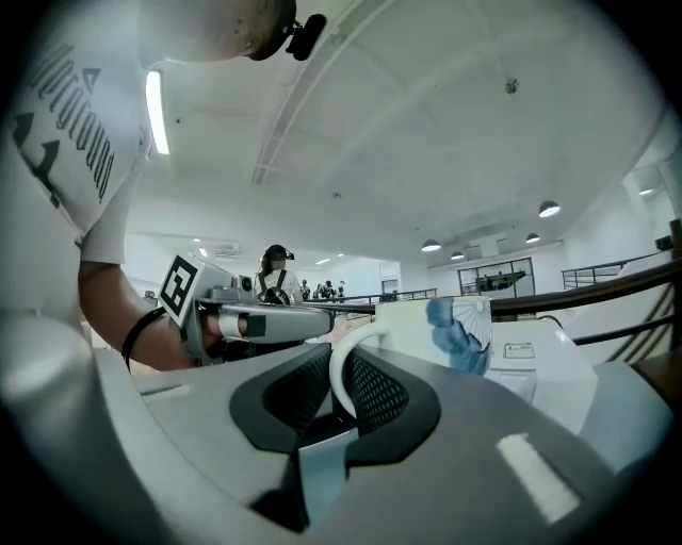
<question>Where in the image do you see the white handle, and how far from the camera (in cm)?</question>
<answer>336,373, 9 cm</answer>
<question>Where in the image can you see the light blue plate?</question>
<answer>Light blue plate not visible.</answer>
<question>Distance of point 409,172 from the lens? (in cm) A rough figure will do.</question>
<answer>321 cm.</answer>
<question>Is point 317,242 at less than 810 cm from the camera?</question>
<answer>Yep.</answer>
